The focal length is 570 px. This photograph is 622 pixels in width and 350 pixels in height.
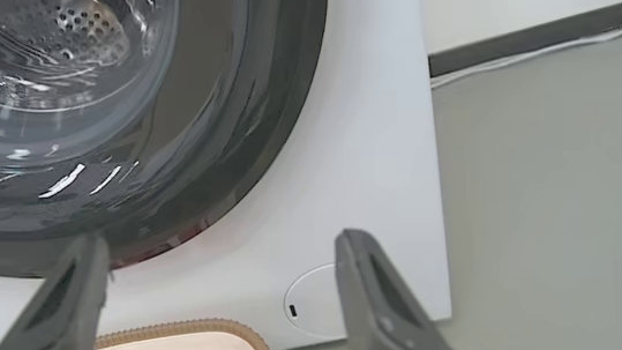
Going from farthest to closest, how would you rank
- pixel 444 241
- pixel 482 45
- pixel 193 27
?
pixel 482 45
pixel 444 241
pixel 193 27

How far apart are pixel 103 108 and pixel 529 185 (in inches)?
21.27

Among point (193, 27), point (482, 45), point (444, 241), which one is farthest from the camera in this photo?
point (482, 45)

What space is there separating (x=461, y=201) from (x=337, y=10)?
0.419 meters

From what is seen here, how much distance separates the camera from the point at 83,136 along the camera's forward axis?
45.7 centimetres

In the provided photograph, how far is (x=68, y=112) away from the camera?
0.458 metres

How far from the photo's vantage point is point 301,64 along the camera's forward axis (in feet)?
1.303

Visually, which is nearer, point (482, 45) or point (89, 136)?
point (89, 136)

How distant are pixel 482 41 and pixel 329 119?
2.115 feet

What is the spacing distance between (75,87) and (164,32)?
98 mm

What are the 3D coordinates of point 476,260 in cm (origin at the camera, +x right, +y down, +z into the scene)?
(18.5, 9.8, 69.0)

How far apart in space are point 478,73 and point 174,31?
69.9cm

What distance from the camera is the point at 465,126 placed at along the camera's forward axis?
2.945ft

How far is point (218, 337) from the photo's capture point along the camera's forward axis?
518mm

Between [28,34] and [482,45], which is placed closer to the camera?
[28,34]

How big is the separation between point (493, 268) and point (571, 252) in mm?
80

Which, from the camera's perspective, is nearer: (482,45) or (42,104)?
(42,104)

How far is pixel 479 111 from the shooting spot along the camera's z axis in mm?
915

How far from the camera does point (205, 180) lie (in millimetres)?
454

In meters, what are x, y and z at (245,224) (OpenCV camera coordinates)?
(-0.061, 0.046, 0.527)

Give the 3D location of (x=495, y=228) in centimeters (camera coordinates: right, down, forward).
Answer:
(21.5, 6.4, 72.4)

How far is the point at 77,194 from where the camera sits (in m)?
0.465

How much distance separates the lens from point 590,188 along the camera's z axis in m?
0.731
